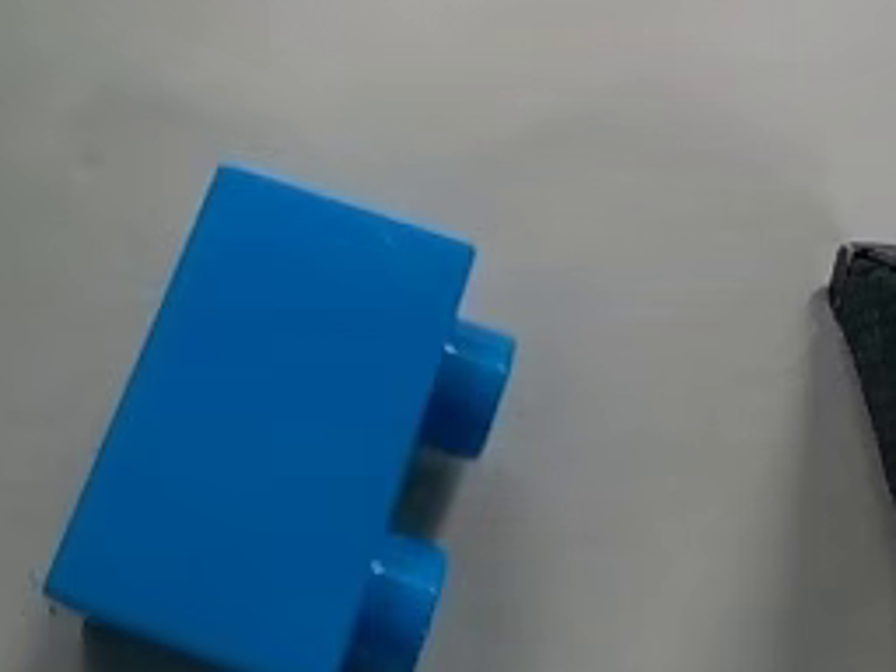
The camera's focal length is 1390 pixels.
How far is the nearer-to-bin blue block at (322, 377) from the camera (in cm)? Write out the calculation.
Real span ~ 3.1 cm
Edges: (214, 665), (384, 213)
Span in pixels = sqrt((384 - 214)**2 + (665 - 213)**2) = 483 px
Distance from the camera = focal length * real span / span in pixels = 1390 * 3.1 / 483 = 8.9 cm
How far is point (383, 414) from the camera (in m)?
0.09
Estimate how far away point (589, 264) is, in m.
0.11
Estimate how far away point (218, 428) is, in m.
0.09
